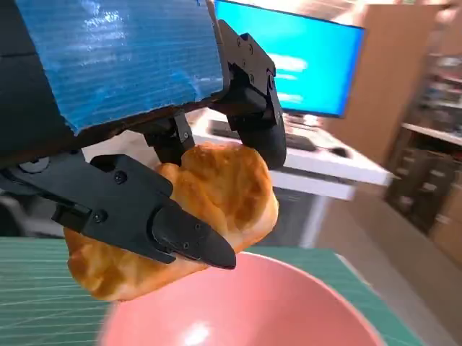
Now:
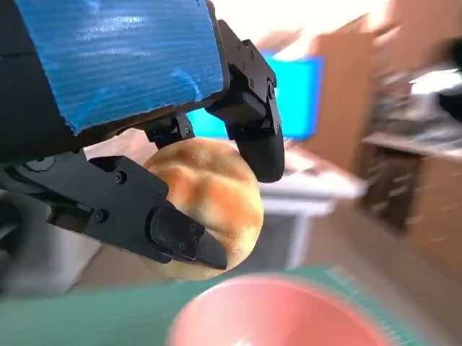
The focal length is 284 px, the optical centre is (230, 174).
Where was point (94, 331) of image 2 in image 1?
hidden
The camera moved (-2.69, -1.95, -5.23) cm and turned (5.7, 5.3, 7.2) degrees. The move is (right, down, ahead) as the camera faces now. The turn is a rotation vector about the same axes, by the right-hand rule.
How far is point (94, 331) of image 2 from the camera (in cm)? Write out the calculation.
In image 1: hidden, so can't triangulate
Depth ~ 34.9 cm
